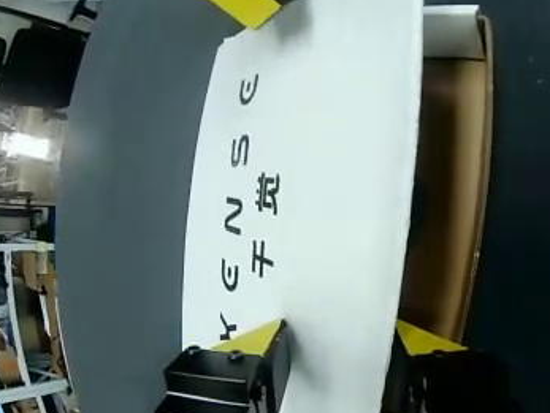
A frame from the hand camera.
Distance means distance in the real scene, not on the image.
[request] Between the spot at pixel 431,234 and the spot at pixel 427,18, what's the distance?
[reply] 9.7 cm
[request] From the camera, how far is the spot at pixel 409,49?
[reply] 8.3 cm
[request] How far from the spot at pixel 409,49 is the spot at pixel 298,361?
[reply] 11.0 cm
